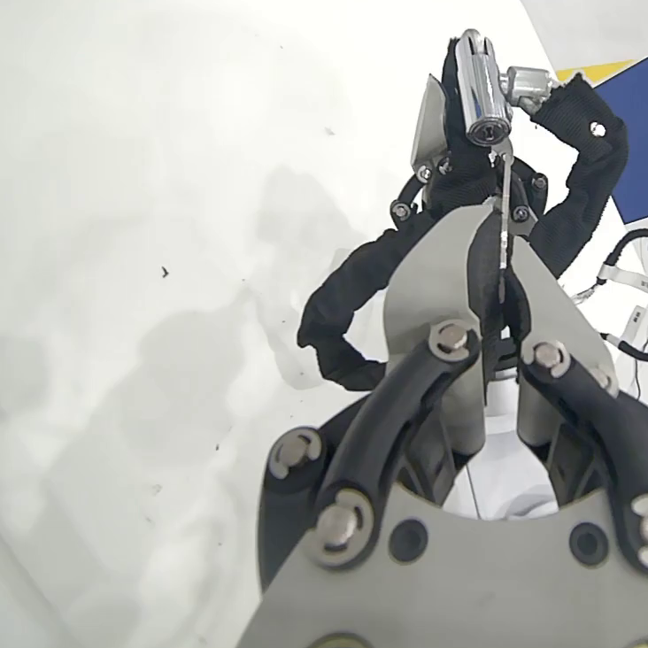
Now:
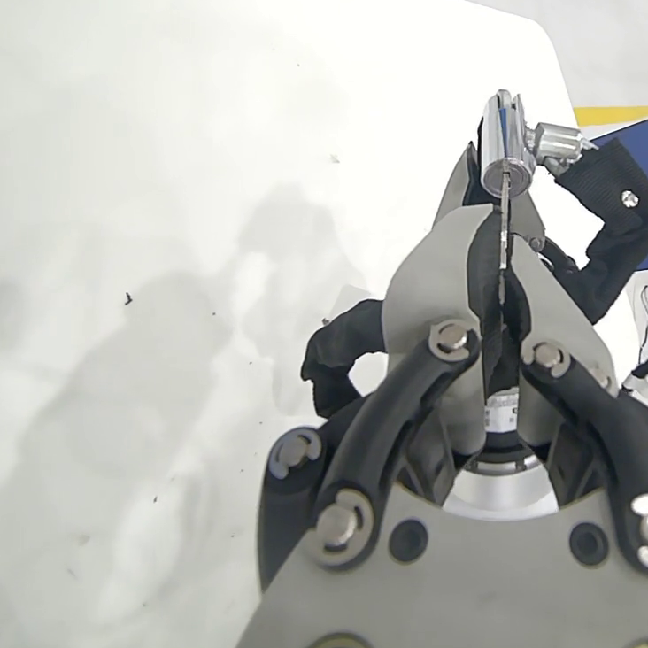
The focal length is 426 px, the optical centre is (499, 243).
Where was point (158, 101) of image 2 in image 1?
[160, 95]
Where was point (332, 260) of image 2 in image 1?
[342, 225]
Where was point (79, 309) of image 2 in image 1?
[122, 286]
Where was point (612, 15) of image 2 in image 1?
out of view
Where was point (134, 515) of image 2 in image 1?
[199, 464]
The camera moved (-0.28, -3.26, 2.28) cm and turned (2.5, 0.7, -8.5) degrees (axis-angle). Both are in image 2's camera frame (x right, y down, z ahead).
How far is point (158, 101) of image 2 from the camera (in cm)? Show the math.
Match in image 1: (160, 95)
Lens distortion: too large to triangulate
Depth by eye ~ 25.8 cm
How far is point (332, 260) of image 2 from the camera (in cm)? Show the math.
Match in image 1: (342, 225)
Lens distortion: small
Without the rotation = (342, 225) rotated by (-2.5, -0.7, 8.5) degrees = (339, 220)
Parallax in y = 220 - 260 = -40 px
Pixels from centre = 220 - 243 = -23 px
Depth = (focal length * move down - pixels from centre * move ahead) / parallax = (426 * (-3.26) - (-23) * 2.28) / (-40) = (-1388.76 - (-52.44)) / (-40) = -1336.32 / (-40) = 33.4 cm
